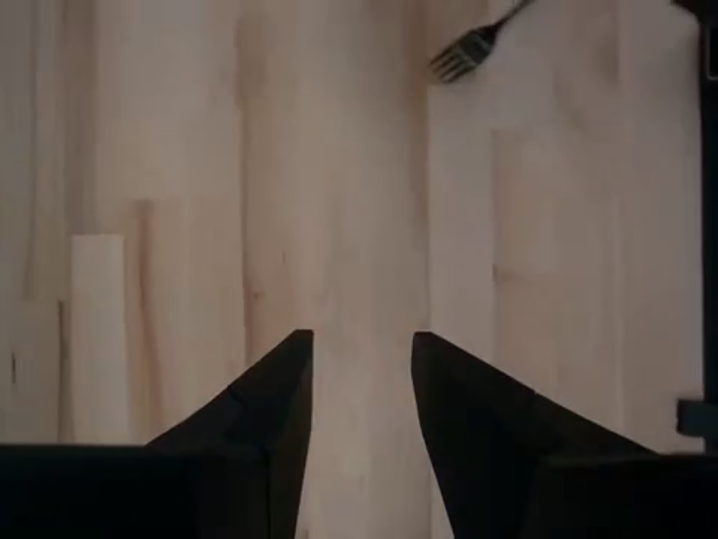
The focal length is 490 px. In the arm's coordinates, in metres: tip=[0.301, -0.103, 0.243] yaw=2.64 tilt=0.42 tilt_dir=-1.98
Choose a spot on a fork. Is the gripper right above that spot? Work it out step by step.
Fork: at (467, 51)
Spot straight below the gripper: (357, 325)
Error right in the picture ≈ 0.083 m
Error up in the picture ≈ 0.201 m
Picture right, in the arm's axes = (cos(yaw), sin(yaw)) = (cos(2.64), sin(2.64)) = (-0.877, 0.481)
Picture up, in the arm's axes = (-sin(yaw), cos(yaw)) = (-0.481, -0.877)
Move = error right × picture right + error up × picture up = 0.083 × (-0.877, 0.481) + 0.201 × (-0.481, -0.877) = (-0.169, -0.136) m
New position = tip + move = (0.301, -0.103) + (-0.169, -0.136) = (0.132, -0.239) m
Length of the move = √((-0.169)² + (-0.136)²) = 0.217 m
Lined up (within 0.02 m)? 0.217 ≥ 0.02, so no
